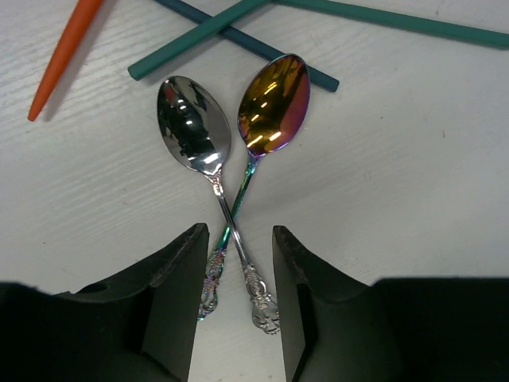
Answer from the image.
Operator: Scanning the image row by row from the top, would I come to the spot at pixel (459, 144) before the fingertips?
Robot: yes
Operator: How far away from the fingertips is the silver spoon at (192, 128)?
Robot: approximately 5.6 cm
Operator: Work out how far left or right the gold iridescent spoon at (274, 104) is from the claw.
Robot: 1.7 cm to the right
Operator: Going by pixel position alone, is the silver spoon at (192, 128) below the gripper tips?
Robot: no
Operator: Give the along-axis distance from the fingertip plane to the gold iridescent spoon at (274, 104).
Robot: approximately 5.2 cm
